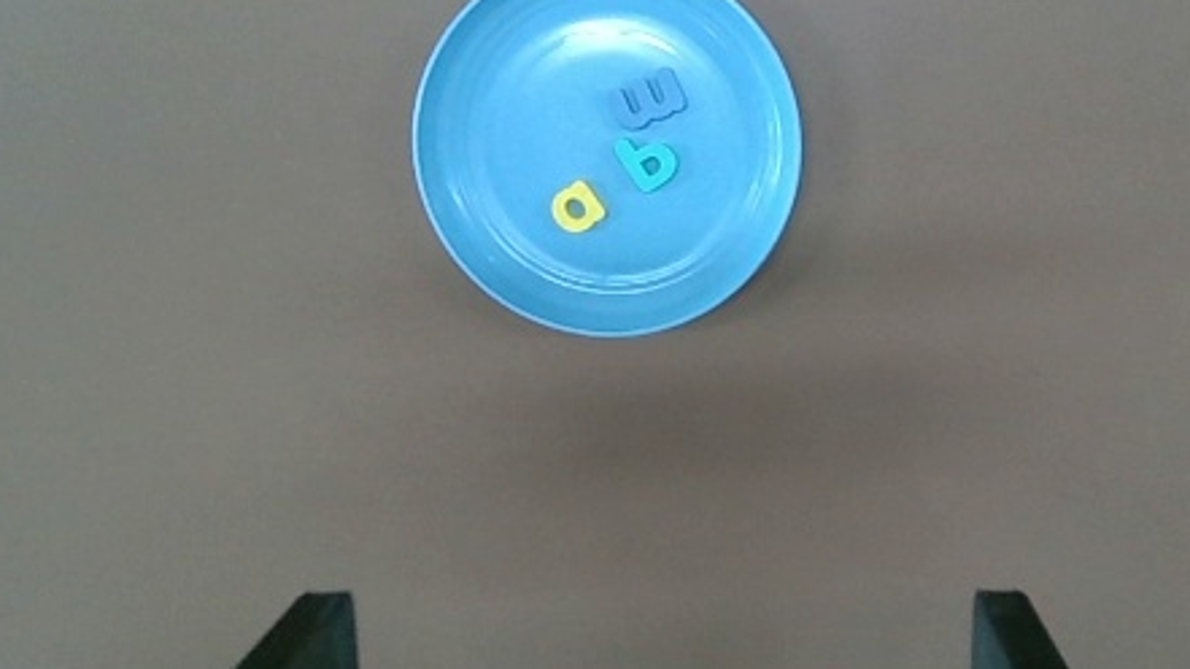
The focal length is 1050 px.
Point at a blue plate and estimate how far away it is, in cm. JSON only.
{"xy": [608, 141], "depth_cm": 54.8}
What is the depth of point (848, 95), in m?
0.551
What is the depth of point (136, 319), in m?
0.573
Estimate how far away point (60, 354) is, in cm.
57.6
